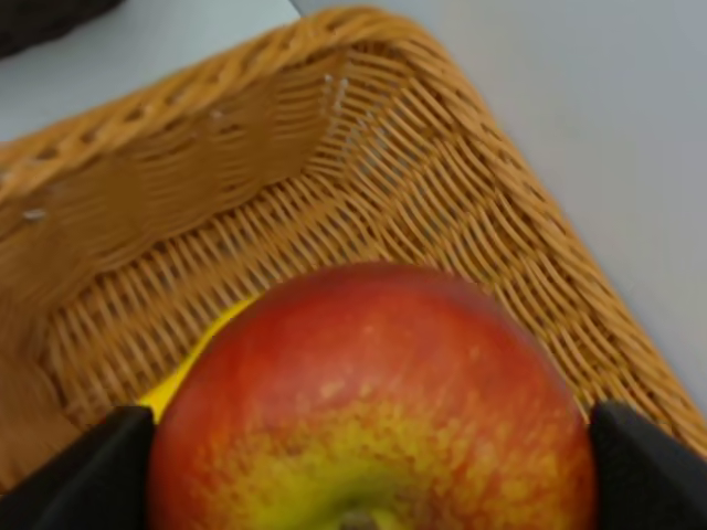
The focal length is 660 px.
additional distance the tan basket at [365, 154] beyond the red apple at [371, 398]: 16.5 centimeters
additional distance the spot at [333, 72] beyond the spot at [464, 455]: 13.3 centimeters
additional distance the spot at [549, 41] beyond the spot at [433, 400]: 12.2 centimeters
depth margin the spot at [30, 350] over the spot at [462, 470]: 11.8 centimeters
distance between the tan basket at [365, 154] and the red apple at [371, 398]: 17.5 centimeters
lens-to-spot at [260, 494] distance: 8.6 centimeters
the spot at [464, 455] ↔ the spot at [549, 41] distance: 16.2 centimeters
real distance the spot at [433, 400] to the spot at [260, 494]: 2.5 centimeters
